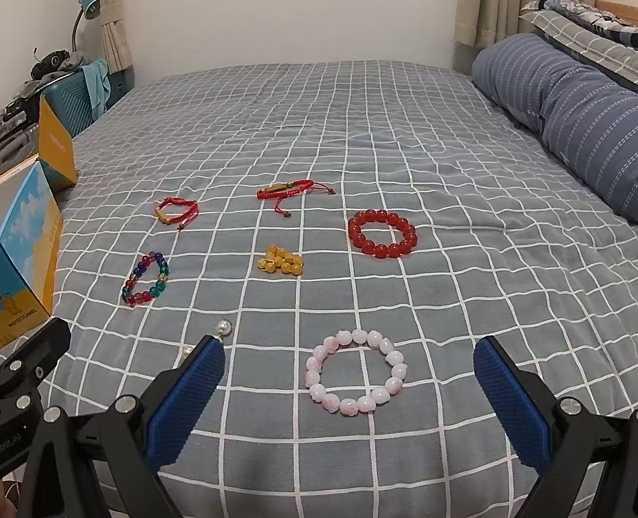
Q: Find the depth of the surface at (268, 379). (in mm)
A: 205
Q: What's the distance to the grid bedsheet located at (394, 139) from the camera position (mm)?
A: 561
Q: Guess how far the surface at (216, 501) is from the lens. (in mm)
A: 139
